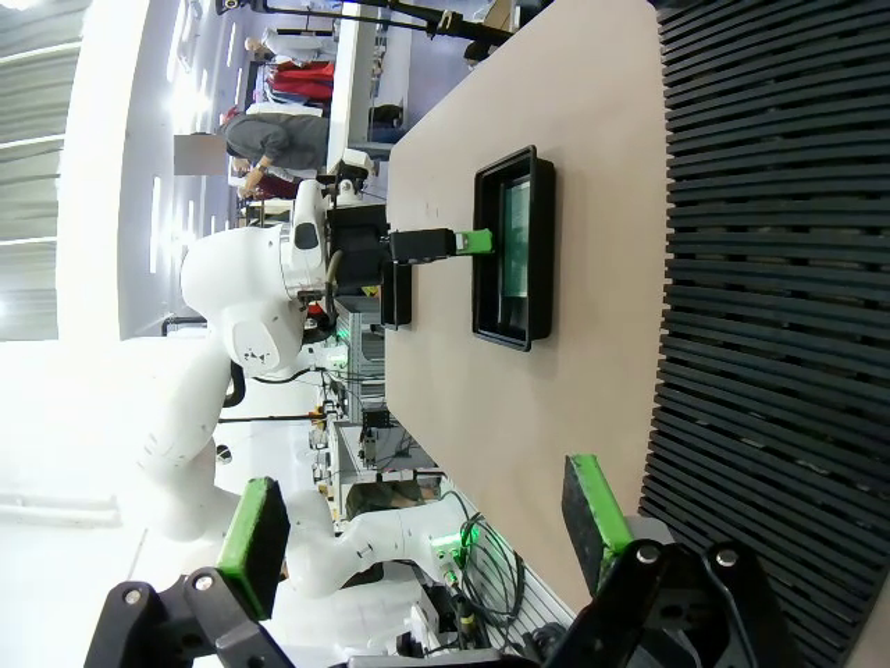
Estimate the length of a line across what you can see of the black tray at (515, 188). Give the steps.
True span ≈ 19.2 cm
Opposite edges: (513, 153), (513, 347)
Span in the image = 347 − 153 = 194 px
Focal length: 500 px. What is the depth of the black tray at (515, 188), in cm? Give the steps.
Distance from the camera = focal length × true span / span in the image = 500 × 19.2 / 194 = 49.5 cm
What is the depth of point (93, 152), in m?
3.397
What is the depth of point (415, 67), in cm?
420.2
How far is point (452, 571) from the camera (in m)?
1.022
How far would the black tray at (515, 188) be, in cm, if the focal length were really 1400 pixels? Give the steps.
Distance from the camera = focal length × true span / span in the image = 1400 × 19.2 / 194 = 138.6 cm
